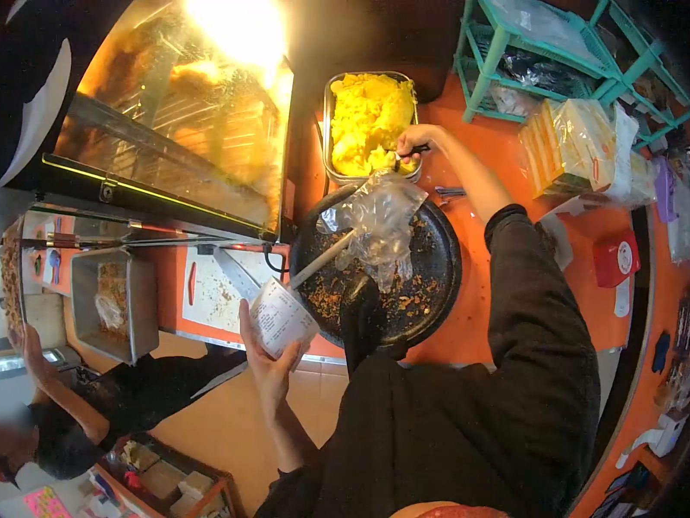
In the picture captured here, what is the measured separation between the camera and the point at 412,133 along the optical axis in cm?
46.4

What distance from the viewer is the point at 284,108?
19.14 inches

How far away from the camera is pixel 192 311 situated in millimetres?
637

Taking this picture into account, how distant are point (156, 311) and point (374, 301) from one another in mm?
646

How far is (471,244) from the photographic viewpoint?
0.55m

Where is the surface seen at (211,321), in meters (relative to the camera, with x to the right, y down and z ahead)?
(-0.350, 0.163, 0.624)

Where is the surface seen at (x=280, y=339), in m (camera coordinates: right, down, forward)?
(-0.085, 0.108, 0.335)

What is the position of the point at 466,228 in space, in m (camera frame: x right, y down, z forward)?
(0.274, -0.069, 0.548)

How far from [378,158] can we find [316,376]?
1243 mm

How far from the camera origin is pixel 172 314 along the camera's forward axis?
64.9cm

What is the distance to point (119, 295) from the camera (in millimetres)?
677

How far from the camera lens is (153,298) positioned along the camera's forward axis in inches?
25.57

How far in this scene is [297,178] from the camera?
61.8 cm

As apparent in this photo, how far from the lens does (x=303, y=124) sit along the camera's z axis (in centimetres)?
61.0
